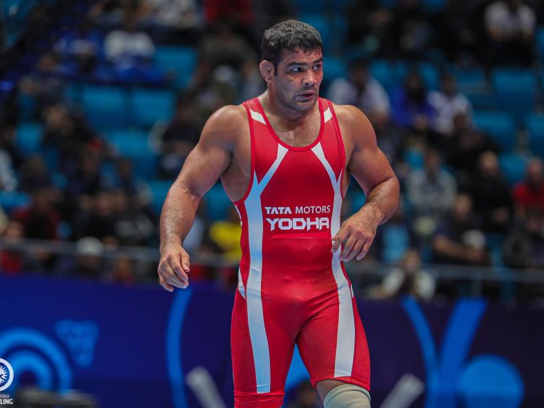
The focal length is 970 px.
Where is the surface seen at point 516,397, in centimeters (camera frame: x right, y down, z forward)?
(285, 226, 1128)

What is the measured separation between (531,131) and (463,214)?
411 centimetres

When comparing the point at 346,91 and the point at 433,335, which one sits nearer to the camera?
the point at 433,335

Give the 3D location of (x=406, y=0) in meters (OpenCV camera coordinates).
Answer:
(2.49, -3.77, 17.93)

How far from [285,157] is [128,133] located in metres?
10.6

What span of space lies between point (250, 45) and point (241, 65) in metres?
0.97

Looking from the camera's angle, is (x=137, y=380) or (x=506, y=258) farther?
(x=506, y=258)

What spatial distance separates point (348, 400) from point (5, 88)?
6327 millimetres

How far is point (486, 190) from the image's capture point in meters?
14.4

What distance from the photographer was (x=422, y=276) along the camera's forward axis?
483 inches

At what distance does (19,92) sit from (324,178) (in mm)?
11239

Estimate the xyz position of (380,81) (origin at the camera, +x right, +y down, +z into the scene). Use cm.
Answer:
(193, -220, 1730)

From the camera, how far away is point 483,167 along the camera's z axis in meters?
14.5

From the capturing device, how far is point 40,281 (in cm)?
1082

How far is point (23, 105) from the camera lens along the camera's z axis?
1625cm

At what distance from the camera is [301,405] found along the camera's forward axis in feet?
35.5

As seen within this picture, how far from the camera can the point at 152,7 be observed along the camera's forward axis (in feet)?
57.9

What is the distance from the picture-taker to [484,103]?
58.7 ft

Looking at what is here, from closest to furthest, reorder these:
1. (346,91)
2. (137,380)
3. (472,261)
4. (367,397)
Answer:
(367,397) → (137,380) → (472,261) → (346,91)

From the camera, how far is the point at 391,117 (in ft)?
52.5

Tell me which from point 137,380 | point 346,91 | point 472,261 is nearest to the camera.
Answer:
point 137,380

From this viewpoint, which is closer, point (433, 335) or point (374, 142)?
point (374, 142)

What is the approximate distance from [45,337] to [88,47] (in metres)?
6.00
